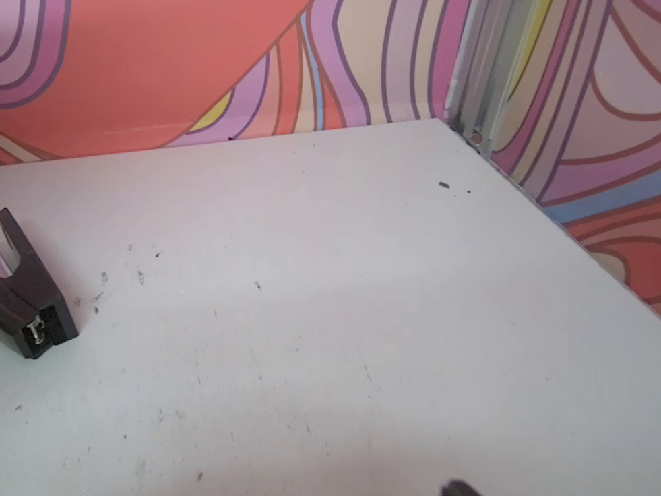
How far away does pixel [303, 46] sit from the point where this was shot in inches? Just the number.
=> 16.6
Does pixel [153, 75] appear deeper in the image than pixel [474, 467]? Answer yes or no.
=> Yes
How far does pixel [303, 46] sit from pixel [560, 317] in inches? Just the number.
=> 11.4
which is nearer, pixel [567, 80] or pixel [560, 317]
=> pixel [560, 317]
Between pixel [625, 427] and pixel [570, 128], what's closest to the camera?
=> pixel [625, 427]
Quick check: how far is pixel [153, 75] from pixel [567, 80] in inches? Just the number.
=> 13.1
